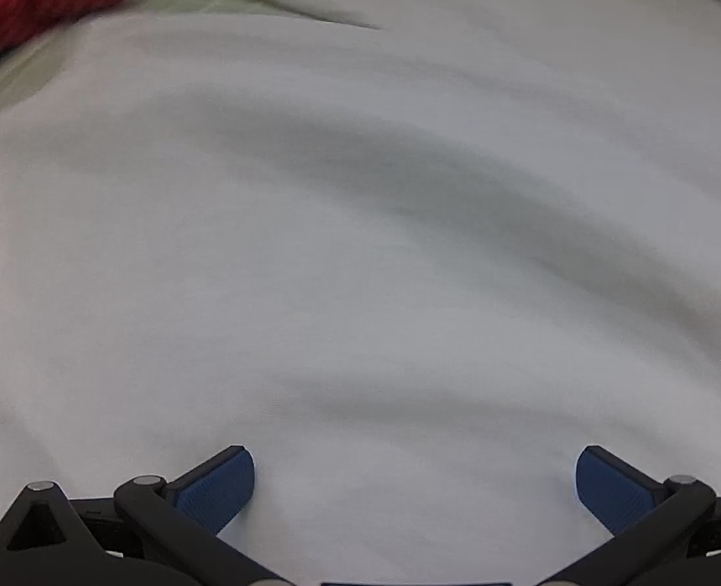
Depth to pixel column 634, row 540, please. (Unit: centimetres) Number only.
6.5
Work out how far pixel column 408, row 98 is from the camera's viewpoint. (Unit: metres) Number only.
0.240
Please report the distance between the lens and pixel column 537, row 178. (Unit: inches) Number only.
8.0
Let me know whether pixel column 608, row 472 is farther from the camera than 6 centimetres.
Yes.
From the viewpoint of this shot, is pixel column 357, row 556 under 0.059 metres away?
No.
